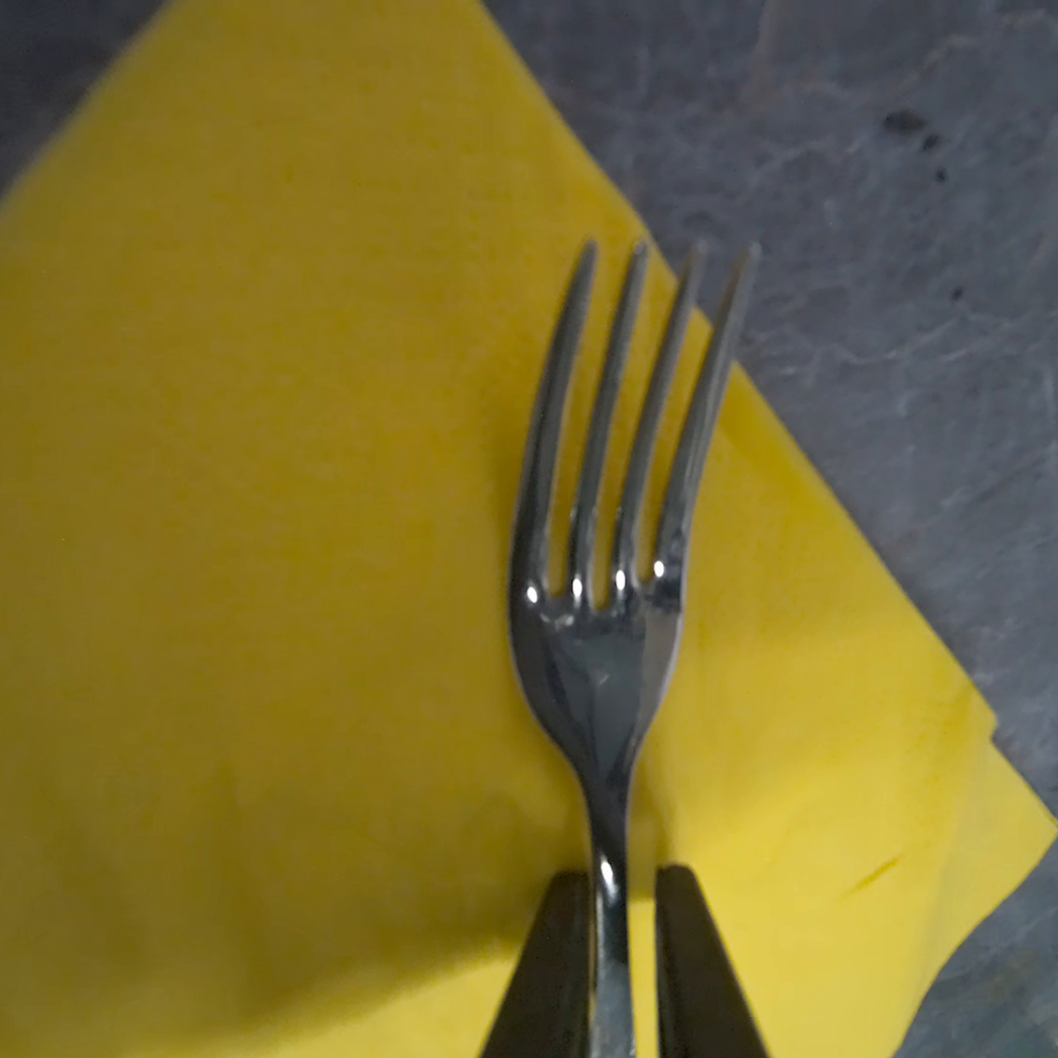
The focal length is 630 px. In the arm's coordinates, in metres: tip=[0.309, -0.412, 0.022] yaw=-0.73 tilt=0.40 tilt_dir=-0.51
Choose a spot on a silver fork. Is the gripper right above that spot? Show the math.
Silver fork: pixel (590, 651)
Where the gripper would land: (604, 914)
Offset right in the picture ≈ -0.002 m
Offset up in the picture ≈ 0.044 m
Picture right, in the arm's axes = (cos(yaw), sin(yaw)) = (cos(-0.73), sin(-0.73)) = (0.745, -0.667)
Picture up, in the arm's axes = (-sin(yaw), cos(yaw)) = (0.667, 0.745)
Move = offset right * picture right + offset up * picture up = -0.002 * (0.745, -0.667) + 0.044 * (0.667, 0.745) = (0.028, 0.034) m
New position = tip + move = (0.309, -0.412) + (0.028, 0.034) = (0.337, -0.378) m
Length of the move = sqrt(0.028^2 + 0.034^2) = 0.044 m
Lined up (within 0.02 m)? 0.044 >= 0.02, so no
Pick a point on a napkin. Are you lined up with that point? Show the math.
Napkin: pixel (142, 811)
Where the gripper would land: (604, 914)
Offset right in the picture ≈ -0.051 m
Offset up in the picture ≈ 0.035 m
Picture right, in the arm's axes = (cos(yaw), sin(yaw)) = (cos(-0.73), sin(-0.73)) = (0.745, -0.667)
Picture up, in the arm's axes = (-sin(yaw), cos(yaw)) = (0.667, 0.745)
Move = offset right * picture right + offset up * picture up = -0.051 * (0.745, -0.667) + 0.035 * (0.667, 0.745) = (-0.015, 0.060) m
New position = tip + move = (0.309, -0.412) + (-0.015, 0.060) = (0.294, -0.352) m
Length of the move = sqrt((-0.015)^2 + 0.060^2) = 0.062 m
Lined up (within 0.02 m)? 0.062 >= 0.02, so no
